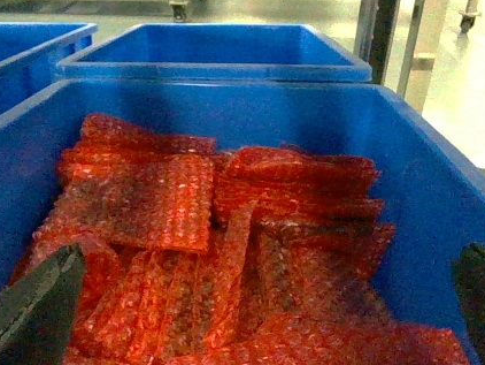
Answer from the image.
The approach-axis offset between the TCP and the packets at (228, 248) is 0.18 m.
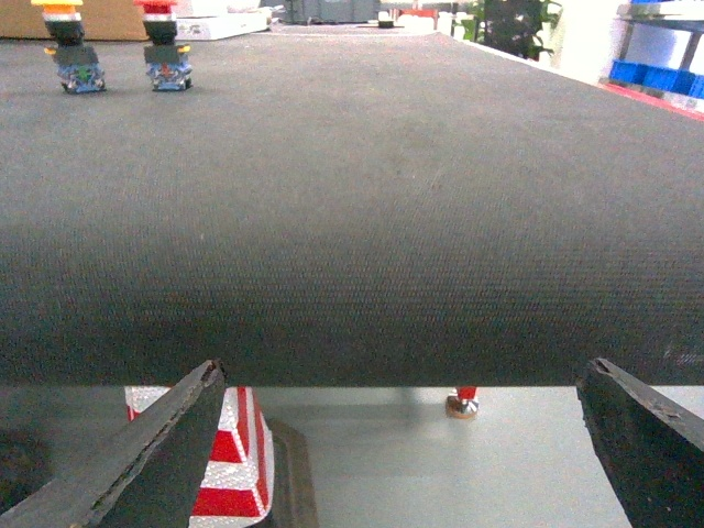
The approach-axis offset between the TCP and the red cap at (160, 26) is 0.35 m.
